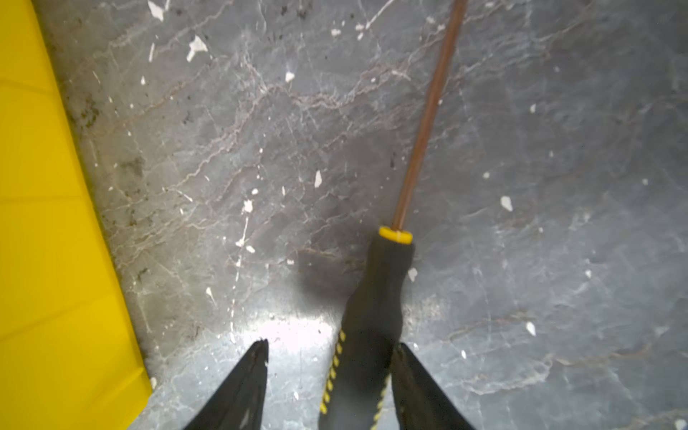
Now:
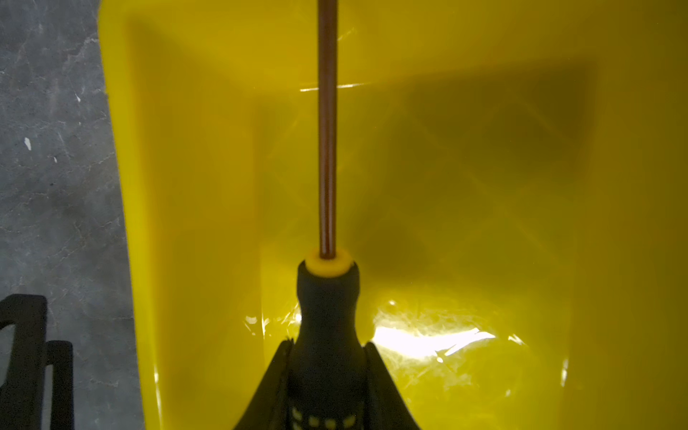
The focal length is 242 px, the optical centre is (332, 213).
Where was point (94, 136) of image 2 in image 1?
out of view
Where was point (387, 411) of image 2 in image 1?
on the gripper
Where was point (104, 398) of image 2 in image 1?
out of view
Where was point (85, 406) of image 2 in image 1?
out of view
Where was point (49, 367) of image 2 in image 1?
out of view
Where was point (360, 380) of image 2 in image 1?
on the gripper
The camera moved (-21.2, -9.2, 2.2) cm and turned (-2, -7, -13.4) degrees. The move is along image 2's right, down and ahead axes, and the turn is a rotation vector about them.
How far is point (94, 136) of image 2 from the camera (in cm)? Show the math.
Match in image 1: out of view, so can't triangulate
Estimated depth ~ 17.7 cm
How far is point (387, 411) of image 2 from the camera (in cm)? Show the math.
Match in image 1: it moves with the camera, so can't triangulate
Estimated depth ~ 5.6 cm
